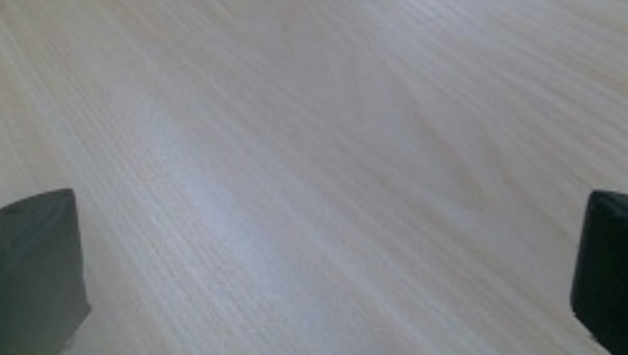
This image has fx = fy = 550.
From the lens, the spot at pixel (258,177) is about 18.3cm away.
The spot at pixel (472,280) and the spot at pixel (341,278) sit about 3.8cm from each other.
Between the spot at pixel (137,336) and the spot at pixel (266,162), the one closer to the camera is the spot at pixel (137,336).
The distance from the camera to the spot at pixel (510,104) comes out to 20.5cm.
